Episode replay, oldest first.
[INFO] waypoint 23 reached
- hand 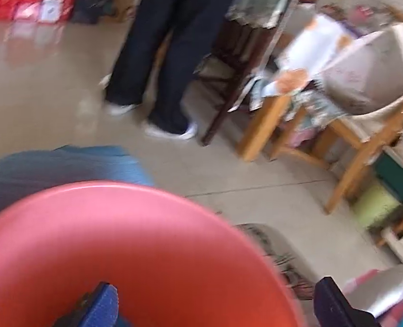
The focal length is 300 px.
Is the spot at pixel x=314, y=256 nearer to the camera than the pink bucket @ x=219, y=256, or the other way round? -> pink bucket @ x=219, y=256
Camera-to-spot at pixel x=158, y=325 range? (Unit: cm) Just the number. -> 23.5
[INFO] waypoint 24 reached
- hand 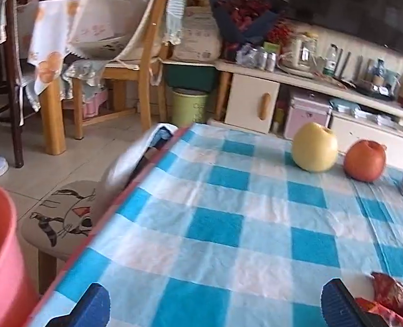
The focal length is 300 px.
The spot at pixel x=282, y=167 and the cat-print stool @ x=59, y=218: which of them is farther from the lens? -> cat-print stool @ x=59, y=218
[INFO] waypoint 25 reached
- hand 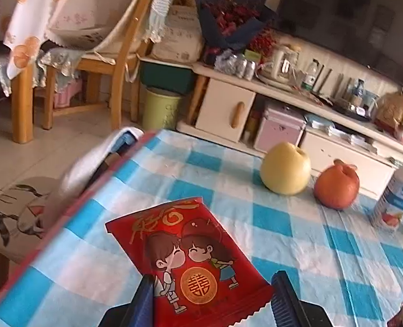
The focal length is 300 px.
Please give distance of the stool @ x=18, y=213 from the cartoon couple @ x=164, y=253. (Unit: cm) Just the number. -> 53.7
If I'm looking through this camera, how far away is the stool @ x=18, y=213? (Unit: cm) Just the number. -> 52.3
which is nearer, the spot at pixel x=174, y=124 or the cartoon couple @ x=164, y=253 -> cartoon couple @ x=164, y=253
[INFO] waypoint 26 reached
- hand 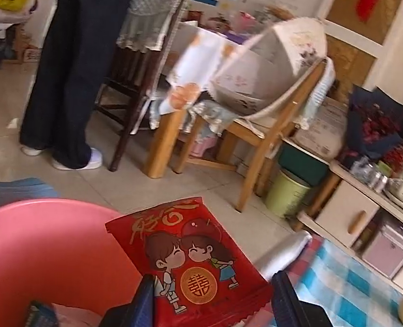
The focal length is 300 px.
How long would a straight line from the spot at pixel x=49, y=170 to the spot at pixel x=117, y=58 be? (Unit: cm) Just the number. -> 61.4
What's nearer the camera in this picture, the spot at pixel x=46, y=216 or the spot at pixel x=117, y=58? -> spot at pixel x=46, y=216
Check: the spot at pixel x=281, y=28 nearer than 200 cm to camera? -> Yes.
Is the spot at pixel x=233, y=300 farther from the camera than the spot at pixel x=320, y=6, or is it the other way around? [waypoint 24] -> spot at pixel x=320, y=6
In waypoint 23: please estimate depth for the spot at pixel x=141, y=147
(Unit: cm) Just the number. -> 119.1
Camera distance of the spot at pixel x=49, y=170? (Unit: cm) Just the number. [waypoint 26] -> 121.1
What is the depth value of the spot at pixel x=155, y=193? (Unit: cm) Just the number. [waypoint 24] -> 35.9
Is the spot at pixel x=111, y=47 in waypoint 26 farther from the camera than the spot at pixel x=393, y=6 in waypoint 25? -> No.
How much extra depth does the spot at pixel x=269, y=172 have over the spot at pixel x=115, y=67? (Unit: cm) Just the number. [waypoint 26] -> 44.3
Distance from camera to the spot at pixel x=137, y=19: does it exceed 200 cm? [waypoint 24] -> No.
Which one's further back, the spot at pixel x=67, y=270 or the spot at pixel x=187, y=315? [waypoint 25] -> spot at pixel x=67, y=270
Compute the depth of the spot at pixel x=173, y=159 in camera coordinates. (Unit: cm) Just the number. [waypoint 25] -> 46.9
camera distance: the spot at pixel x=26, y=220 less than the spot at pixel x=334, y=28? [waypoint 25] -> Yes.
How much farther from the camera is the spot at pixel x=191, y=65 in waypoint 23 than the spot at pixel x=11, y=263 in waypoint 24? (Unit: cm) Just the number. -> 93.0
